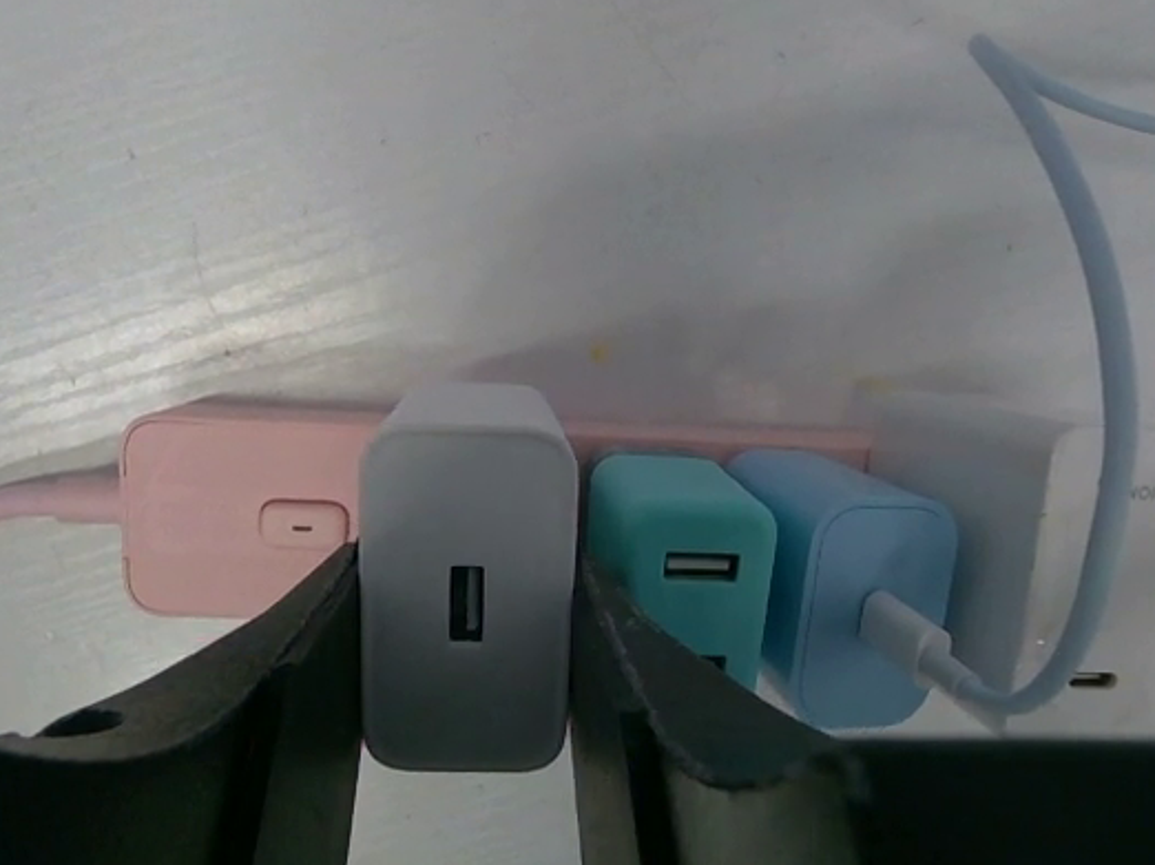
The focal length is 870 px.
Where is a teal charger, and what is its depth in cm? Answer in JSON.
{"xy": [680, 536], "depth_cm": 14.0}
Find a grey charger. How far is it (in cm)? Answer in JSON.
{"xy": [470, 476], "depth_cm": 12.4}
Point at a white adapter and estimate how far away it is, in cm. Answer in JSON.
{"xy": [1014, 472], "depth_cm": 14.1}
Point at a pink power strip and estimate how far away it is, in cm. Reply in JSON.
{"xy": [237, 487], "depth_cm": 17.8}
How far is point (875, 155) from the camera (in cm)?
20.1
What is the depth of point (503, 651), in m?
0.130
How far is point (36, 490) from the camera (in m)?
0.200
